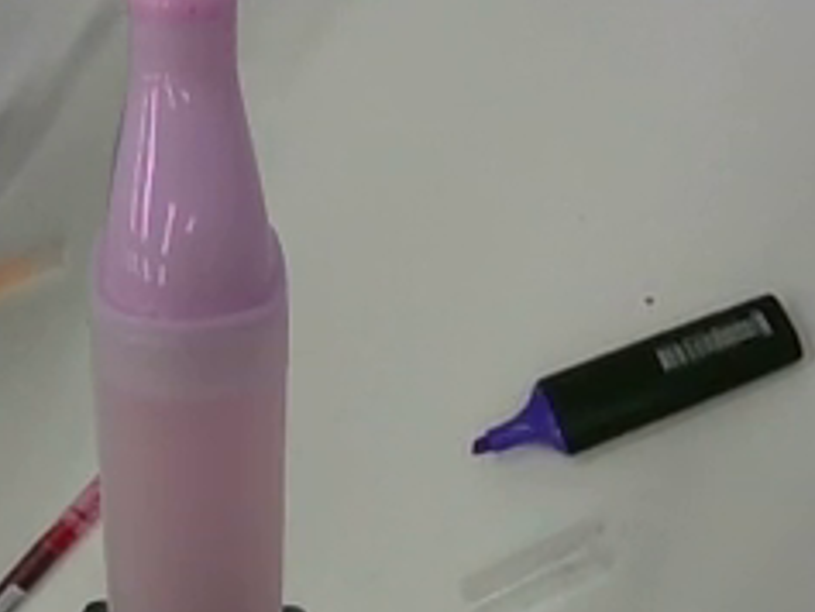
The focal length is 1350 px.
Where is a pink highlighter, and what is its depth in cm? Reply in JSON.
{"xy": [190, 263], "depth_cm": 8.7}
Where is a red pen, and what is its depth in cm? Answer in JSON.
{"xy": [12, 596], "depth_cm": 47.8}
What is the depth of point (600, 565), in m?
0.39
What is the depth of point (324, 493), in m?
0.45
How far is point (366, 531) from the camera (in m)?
0.43
